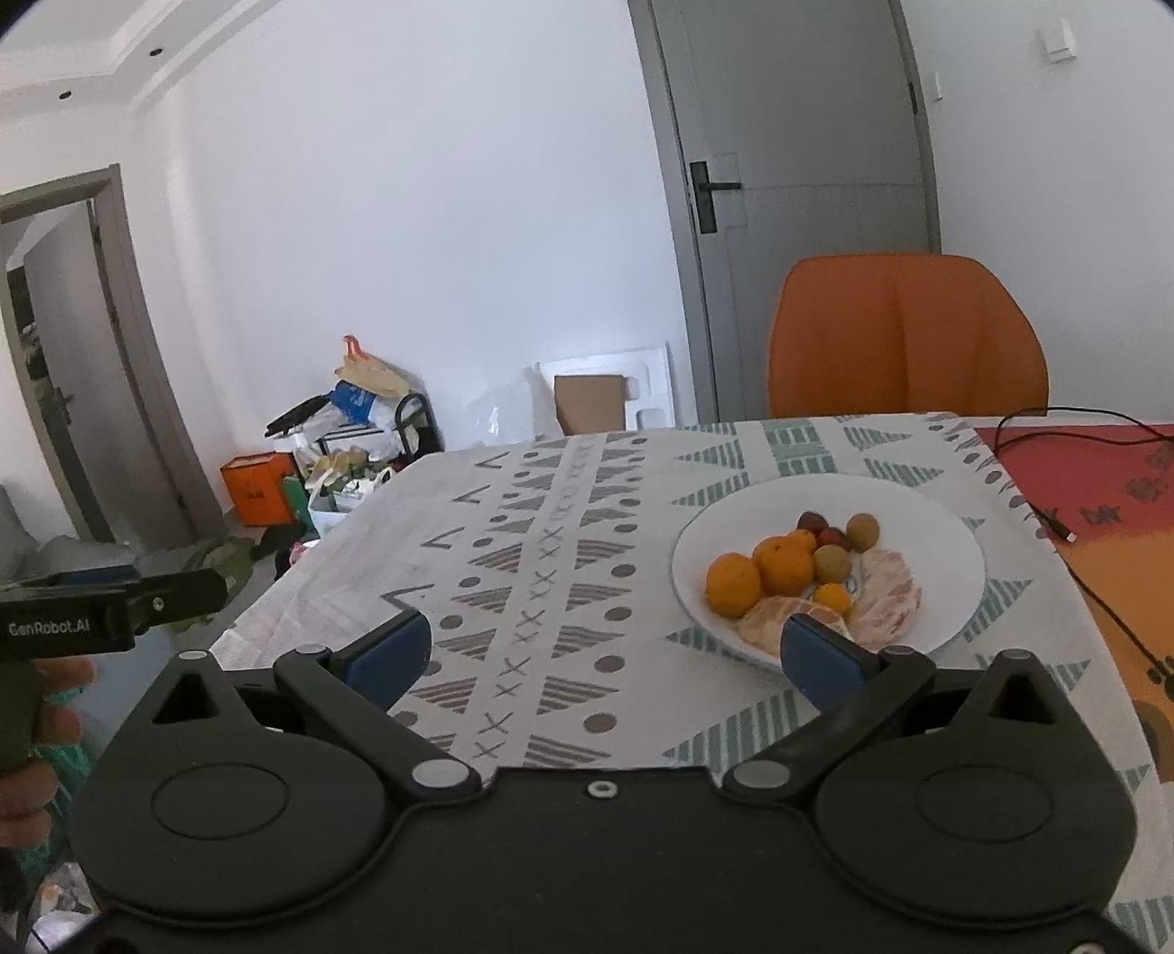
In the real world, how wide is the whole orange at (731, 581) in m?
0.03 meters

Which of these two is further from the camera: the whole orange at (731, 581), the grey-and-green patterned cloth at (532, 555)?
the grey-and-green patterned cloth

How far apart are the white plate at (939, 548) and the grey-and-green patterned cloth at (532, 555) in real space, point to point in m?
0.31 meters

